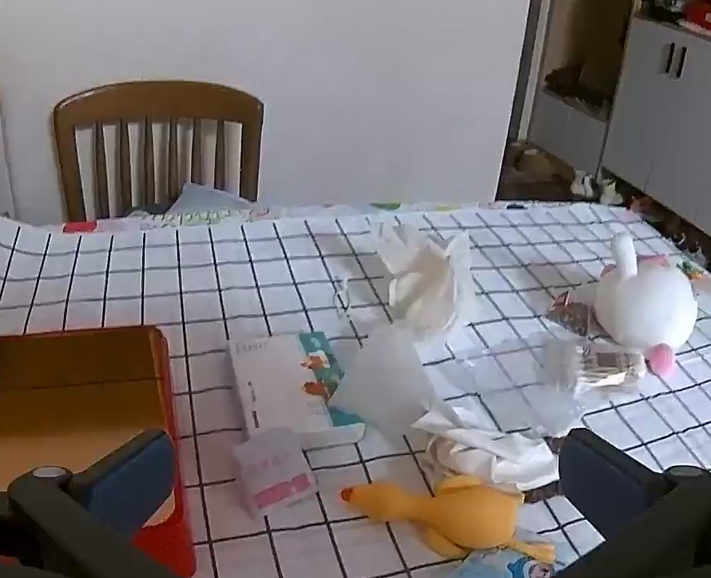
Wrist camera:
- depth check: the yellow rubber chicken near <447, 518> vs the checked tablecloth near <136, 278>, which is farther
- The checked tablecloth.
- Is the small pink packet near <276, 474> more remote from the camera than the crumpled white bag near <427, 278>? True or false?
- False.
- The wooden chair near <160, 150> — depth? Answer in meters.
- About 1.235 meters.
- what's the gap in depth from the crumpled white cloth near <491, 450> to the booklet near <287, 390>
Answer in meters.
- About 0.066 meters.
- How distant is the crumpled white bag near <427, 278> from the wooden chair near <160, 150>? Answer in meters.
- About 0.906 meters.
